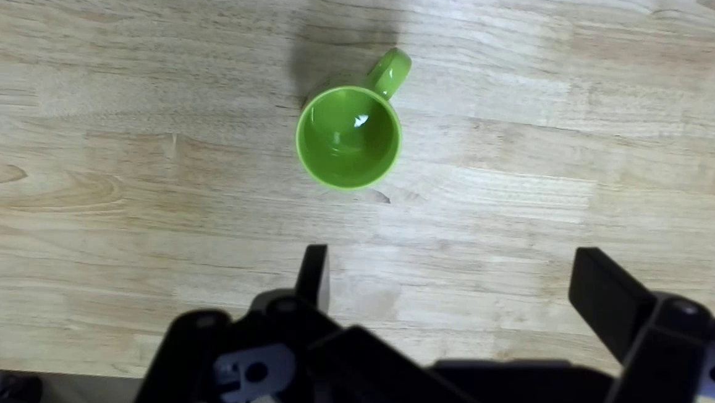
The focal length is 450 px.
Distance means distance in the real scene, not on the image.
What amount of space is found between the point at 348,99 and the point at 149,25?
0.190 metres

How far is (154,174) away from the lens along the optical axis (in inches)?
18.53

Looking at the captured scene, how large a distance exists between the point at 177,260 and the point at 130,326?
114 mm

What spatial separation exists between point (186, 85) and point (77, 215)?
19.0cm

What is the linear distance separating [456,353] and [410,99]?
12.99 inches

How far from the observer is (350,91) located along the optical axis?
0.433 metres

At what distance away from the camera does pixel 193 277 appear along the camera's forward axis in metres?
0.521

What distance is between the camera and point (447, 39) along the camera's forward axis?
424 millimetres

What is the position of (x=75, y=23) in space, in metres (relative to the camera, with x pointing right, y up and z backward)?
(-0.252, 0.159, -0.413)

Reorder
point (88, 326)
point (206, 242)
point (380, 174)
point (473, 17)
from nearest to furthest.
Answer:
point (380, 174) < point (473, 17) < point (206, 242) < point (88, 326)

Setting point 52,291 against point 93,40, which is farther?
point 52,291

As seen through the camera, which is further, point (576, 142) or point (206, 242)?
point (206, 242)

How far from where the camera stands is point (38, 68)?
0.428 meters

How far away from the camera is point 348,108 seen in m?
0.443

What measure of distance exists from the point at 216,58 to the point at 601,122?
0.385 m

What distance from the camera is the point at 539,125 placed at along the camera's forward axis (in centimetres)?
45.8

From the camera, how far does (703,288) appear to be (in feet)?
1.782

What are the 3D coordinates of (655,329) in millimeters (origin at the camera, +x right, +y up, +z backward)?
(65, -28, -97)

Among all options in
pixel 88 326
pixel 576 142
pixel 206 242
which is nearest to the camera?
pixel 576 142

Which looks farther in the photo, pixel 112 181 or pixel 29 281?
pixel 29 281

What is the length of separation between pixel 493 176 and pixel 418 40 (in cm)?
16.1

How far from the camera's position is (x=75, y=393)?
1.452 m

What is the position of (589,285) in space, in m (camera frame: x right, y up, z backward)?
(0.075, -0.027, -0.145)
